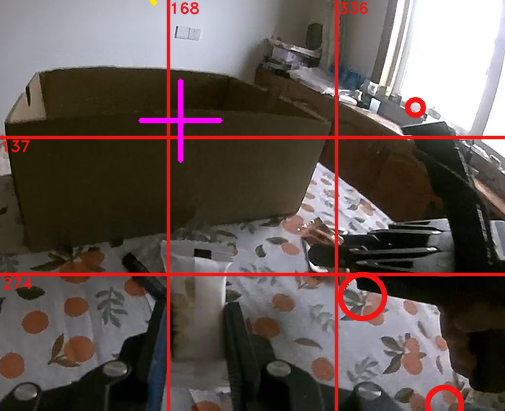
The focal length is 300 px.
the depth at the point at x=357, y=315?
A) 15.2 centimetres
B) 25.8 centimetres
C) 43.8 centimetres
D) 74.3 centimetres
B

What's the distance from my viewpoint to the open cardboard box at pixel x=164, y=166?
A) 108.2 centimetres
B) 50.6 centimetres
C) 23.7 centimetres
C

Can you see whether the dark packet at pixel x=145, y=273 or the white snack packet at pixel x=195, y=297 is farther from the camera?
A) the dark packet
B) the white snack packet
A

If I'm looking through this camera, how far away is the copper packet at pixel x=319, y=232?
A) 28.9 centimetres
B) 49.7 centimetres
A

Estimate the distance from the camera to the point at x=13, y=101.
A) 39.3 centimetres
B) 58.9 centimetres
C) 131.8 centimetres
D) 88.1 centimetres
C

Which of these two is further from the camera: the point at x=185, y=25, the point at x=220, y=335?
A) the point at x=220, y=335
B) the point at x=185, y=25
B

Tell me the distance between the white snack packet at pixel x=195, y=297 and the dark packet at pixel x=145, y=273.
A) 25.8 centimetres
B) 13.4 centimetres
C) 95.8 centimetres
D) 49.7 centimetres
B

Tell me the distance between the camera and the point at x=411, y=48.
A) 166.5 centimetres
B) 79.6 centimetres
A

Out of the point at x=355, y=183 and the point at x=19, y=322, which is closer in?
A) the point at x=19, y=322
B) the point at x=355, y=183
A

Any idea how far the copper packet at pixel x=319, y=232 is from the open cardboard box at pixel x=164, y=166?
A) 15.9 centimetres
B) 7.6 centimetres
A

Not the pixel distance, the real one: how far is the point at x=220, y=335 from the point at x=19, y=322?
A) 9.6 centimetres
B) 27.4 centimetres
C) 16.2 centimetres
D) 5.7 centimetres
C

